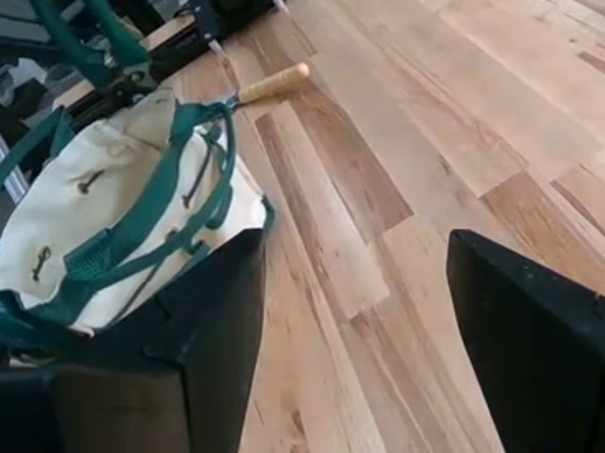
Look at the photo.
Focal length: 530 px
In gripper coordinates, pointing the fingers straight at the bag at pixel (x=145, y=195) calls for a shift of 114 millimetres to the left and 79 millimetres down.
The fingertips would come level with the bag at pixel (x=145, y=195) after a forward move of 197 millimetres.
